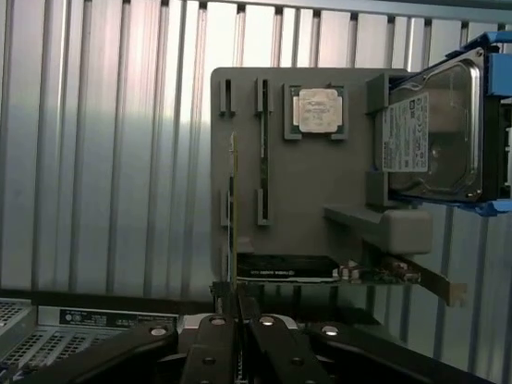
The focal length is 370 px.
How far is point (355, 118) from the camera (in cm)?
37.5
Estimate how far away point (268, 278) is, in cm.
30.3
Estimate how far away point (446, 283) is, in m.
0.264
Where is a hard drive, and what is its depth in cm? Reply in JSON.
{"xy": [441, 144], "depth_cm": 26.4}
